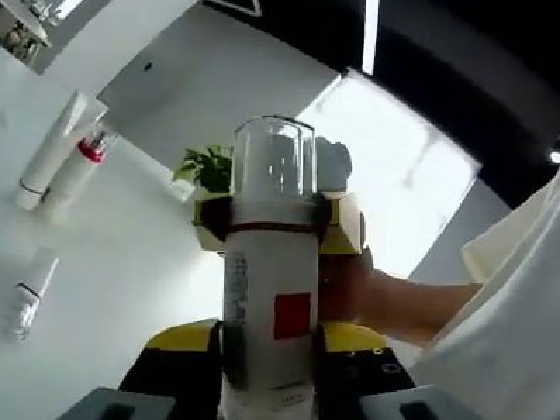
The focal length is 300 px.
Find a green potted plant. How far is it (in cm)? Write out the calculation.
Pixel: (204, 167)
Edges: (202, 150), (202, 188)
Size in the image = 188 - 150 = 38 px
Actual size ~ 16.5 cm
Distance from the camera = focal length * actual size / size in the image = 300 * 16.5 / 38 = 130.3 cm
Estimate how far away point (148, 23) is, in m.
2.447
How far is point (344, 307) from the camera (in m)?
0.223
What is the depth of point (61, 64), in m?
2.019
